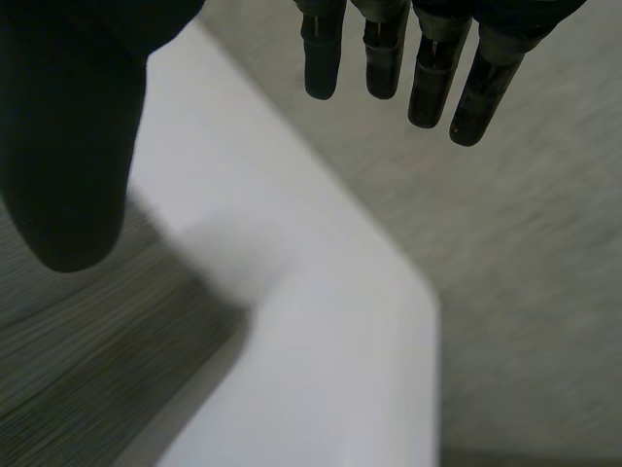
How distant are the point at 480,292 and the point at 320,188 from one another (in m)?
0.34

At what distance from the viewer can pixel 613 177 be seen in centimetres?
54.5

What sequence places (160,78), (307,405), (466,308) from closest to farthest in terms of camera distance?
(307,405)
(160,78)
(466,308)

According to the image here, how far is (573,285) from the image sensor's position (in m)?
0.62

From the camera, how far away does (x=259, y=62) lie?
63.8cm

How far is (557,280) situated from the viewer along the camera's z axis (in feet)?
2.05

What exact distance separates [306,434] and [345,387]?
0.08 meters

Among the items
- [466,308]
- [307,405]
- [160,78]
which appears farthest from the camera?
[466,308]

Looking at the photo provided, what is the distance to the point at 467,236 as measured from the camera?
643 millimetres

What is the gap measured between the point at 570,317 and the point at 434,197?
0.31m

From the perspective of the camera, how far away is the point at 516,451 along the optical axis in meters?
0.78

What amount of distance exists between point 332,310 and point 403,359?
5.14 inches

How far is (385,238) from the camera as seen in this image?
677mm

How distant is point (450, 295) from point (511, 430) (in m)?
0.33

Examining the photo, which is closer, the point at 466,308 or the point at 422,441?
the point at 422,441

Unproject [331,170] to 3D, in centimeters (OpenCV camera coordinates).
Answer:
(4.3, -10.4, 67.0)

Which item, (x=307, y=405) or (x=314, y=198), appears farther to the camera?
(x=314, y=198)

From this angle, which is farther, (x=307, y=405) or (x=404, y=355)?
(x=404, y=355)

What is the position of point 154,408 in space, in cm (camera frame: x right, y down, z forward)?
(-9.6, 11.1, 23.7)

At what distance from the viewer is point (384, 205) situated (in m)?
0.67

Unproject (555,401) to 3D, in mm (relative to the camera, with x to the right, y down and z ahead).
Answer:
(465, 321, 711)

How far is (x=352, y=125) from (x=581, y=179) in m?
0.35

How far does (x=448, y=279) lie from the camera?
0.68 m
